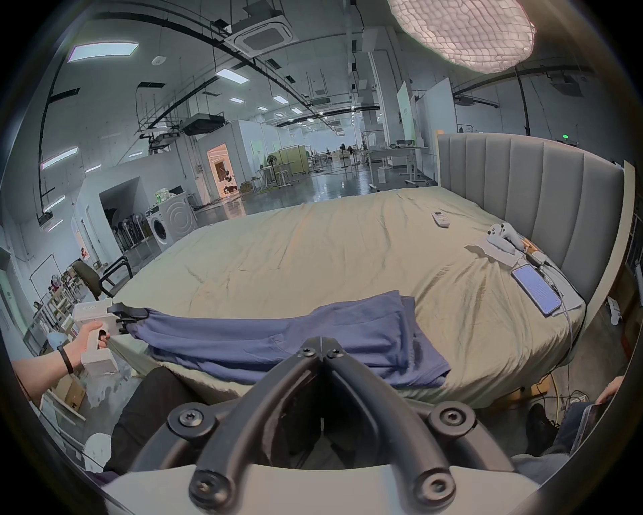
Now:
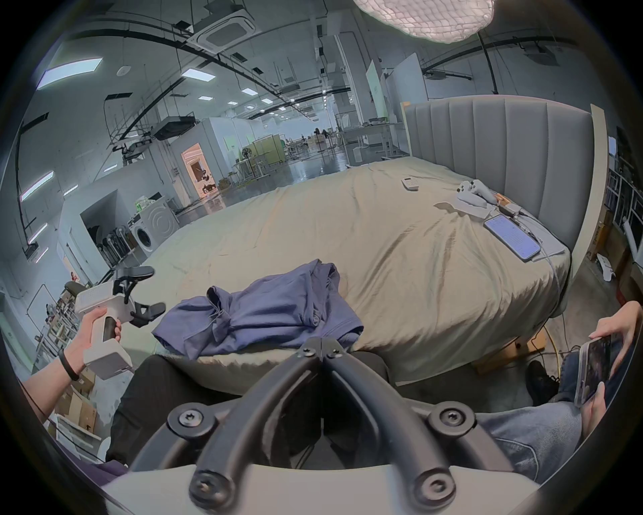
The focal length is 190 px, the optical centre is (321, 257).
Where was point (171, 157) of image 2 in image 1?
[197, 153]
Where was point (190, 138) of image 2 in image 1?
[218, 138]
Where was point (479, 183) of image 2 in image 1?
[509, 227]
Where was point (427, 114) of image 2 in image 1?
[461, 147]
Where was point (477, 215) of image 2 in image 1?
[506, 262]
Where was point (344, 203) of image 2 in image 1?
[374, 232]
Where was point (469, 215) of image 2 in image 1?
[498, 261]
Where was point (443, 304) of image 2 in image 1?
[470, 359]
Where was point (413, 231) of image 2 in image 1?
[445, 275]
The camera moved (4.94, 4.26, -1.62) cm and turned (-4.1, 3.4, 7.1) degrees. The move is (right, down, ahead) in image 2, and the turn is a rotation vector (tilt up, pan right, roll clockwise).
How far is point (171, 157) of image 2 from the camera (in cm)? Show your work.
In image 1: (197, 153)
Lens distortion: too large to triangulate
Estimated depth: about 539.9 cm
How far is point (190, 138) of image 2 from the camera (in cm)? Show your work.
In image 1: (218, 138)
Lens distortion: too large to triangulate
Estimated depth: about 518.1 cm
